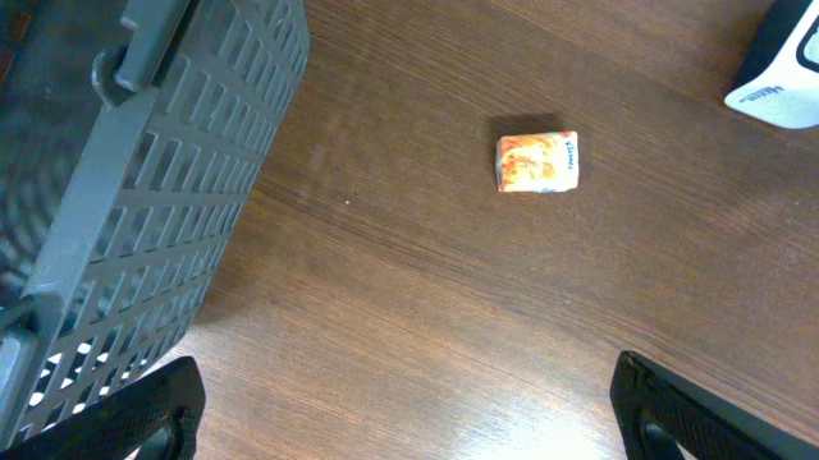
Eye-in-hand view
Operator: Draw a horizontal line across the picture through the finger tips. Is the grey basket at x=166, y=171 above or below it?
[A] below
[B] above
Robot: [B]
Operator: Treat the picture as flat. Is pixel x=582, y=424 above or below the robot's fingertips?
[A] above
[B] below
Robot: [B]
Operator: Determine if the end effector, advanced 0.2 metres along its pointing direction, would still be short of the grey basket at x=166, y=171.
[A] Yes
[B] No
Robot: [B]
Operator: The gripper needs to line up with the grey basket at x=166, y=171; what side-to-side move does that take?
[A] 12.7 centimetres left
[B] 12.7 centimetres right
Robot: [A]
